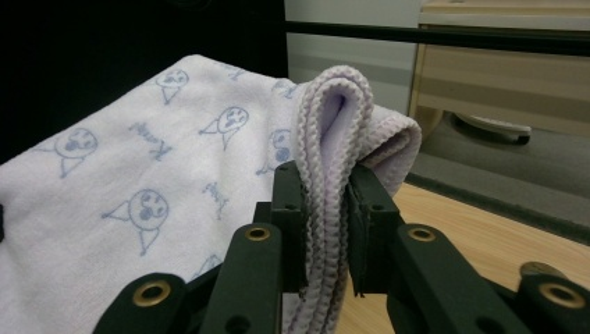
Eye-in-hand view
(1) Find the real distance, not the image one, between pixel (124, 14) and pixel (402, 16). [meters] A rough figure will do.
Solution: 1.00 m.
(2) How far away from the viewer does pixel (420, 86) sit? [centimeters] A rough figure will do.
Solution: 134 cm.
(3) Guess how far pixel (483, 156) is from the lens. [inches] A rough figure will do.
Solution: 61 in.
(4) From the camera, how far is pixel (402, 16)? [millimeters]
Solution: 1207 mm.
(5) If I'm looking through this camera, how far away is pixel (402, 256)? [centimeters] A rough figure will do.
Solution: 7 cm.
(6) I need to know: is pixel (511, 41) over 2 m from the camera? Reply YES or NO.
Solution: NO.
